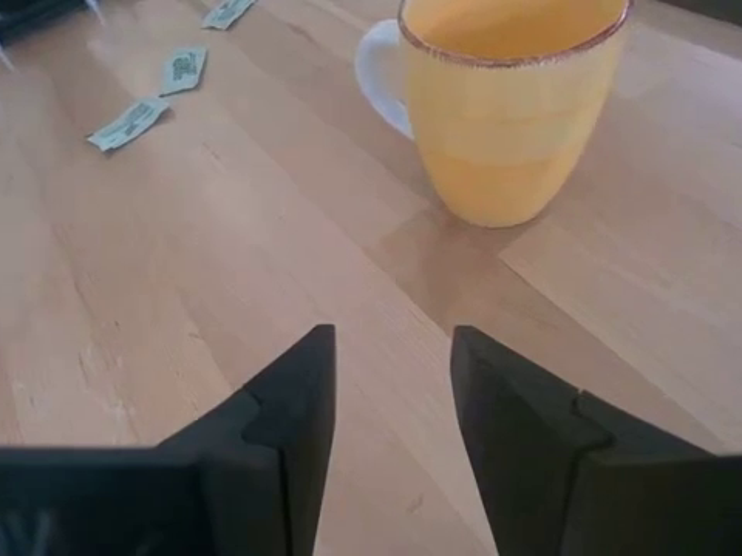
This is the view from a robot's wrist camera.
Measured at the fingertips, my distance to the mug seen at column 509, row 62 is 121 mm.
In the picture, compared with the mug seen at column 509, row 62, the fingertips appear lower.
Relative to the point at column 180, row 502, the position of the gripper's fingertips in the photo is higher.
